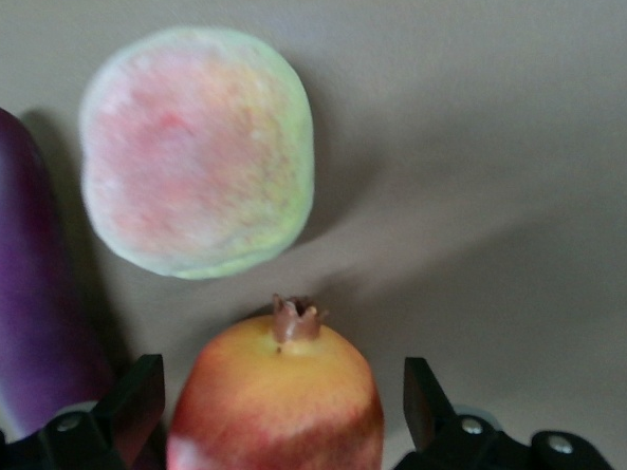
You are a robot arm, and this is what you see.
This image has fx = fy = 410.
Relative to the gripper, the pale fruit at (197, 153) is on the left.
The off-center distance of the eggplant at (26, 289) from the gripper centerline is 9.8 centimeters left.
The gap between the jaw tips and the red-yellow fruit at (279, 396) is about 4.3 centimeters.
